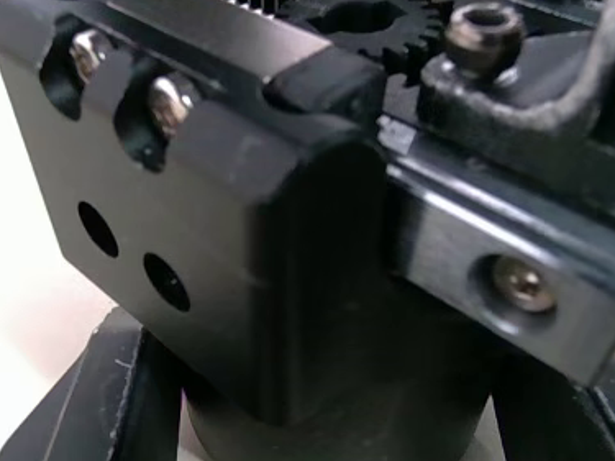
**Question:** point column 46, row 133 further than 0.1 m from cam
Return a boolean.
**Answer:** false

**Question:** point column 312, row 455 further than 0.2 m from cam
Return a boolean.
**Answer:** false

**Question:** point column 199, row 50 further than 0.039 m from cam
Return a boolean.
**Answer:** true

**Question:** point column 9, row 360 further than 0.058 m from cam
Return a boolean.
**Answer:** true

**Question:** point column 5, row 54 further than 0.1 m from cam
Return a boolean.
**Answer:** false

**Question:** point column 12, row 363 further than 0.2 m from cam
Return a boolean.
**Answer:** false

